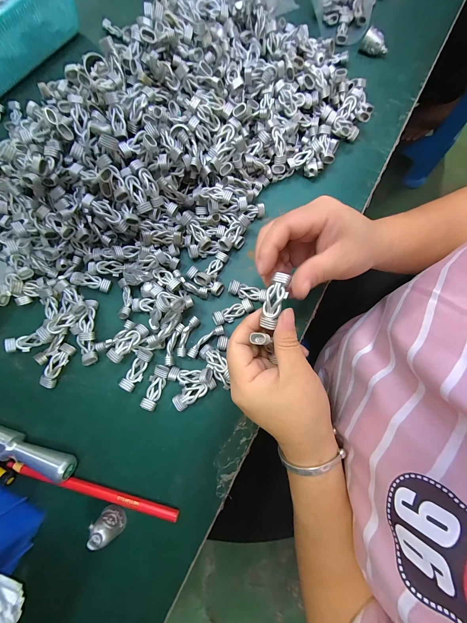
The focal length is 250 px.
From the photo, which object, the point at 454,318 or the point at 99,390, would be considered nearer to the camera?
the point at 454,318

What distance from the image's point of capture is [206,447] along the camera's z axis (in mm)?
246

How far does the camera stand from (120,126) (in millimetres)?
259

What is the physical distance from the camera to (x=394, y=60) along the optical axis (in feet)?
1.14

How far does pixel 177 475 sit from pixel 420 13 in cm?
70.4

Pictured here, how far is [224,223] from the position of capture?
11.30 inches

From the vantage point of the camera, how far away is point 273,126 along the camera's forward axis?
0.915 ft

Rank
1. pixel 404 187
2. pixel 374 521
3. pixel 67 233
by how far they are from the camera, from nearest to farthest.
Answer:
1. pixel 374 521
2. pixel 67 233
3. pixel 404 187

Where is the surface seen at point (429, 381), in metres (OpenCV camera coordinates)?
(0.145, 0.052, 0.182)

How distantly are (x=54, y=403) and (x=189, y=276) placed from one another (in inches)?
7.56

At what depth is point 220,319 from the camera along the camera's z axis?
265 mm

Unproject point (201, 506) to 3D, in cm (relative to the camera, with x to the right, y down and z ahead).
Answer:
(-3.1, 18.5, 23.3)

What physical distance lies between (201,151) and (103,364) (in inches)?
10.09

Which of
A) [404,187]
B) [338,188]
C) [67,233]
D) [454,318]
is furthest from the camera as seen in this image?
[404,187]

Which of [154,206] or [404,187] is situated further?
[404,187]

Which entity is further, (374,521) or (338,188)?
(338,188)

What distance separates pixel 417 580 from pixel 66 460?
0.881 feet

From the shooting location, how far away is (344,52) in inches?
13.70

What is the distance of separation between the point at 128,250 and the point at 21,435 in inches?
8.31

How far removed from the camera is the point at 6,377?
25.9 centimetres

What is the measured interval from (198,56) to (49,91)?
0.606 feet

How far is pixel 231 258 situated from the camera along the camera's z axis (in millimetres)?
290

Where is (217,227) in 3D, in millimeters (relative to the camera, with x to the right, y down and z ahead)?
(-19, -97, 284)
